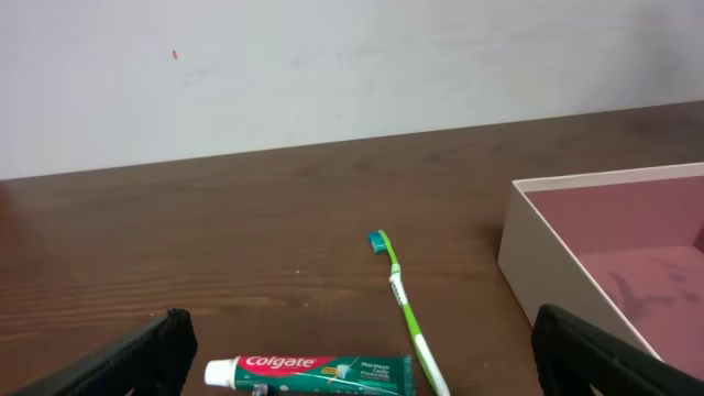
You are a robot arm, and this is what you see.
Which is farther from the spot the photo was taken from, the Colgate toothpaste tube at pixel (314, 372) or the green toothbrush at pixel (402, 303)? The farther one is the green toothbrush.
